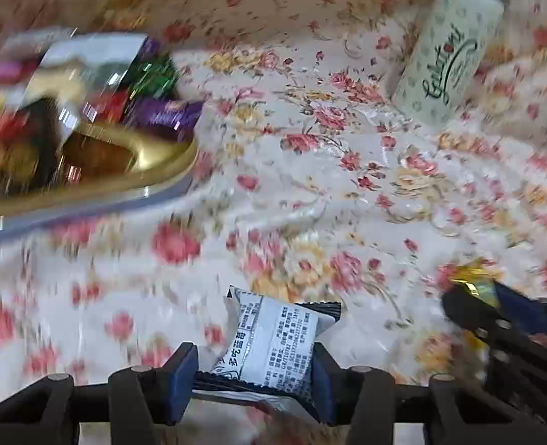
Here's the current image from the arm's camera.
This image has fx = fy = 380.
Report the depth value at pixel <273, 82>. The depth of pixel <273, 82> is 0.334 meters.
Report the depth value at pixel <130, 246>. The depth of pixel <130, 246> is 0.191 meters.
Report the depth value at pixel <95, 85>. The depth of pixel <95, 85> is 0.212 meters.
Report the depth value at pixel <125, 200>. The depth of pixel <125, 200> is 0.185 meters.
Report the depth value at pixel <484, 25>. The depth of pixel <484, 25> is 0.272 meters.
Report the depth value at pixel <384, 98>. The depth of pixel <384, 98> is 0.374 meters.
